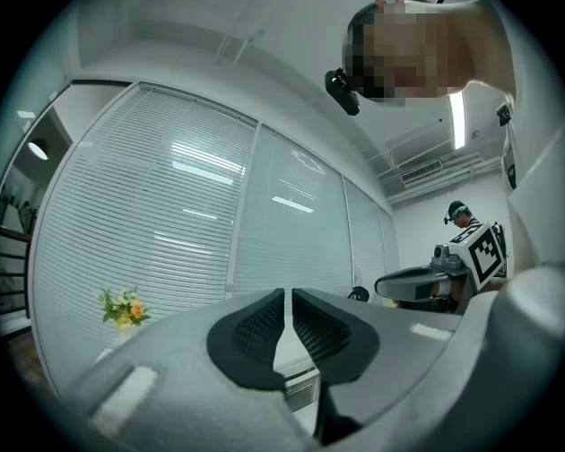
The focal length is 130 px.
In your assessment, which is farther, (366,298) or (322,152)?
(322,152)

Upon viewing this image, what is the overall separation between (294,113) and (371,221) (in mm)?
1707

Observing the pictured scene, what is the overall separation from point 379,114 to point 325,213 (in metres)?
1.920

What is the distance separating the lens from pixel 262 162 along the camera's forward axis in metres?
0.875

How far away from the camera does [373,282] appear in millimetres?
1398

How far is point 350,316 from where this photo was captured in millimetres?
62

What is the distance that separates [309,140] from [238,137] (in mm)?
812

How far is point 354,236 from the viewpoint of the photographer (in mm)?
1318

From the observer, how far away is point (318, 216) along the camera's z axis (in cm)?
105.9

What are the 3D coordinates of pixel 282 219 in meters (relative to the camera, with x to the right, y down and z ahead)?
(0.003, -0.043, 0.860)

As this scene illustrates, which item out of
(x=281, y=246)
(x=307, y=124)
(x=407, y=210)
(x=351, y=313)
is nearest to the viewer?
(x=351, y=313)

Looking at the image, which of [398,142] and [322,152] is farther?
[398,142]

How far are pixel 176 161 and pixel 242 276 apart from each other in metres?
0.693

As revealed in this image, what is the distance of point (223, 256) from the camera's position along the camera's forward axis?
2.027 feet

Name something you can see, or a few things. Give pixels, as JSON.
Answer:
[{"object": "oven", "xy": [299, 385]}]

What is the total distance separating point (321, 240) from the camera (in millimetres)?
1012

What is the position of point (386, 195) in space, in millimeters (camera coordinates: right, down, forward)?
(2345, -676, 2558)

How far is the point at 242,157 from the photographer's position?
2.631ft
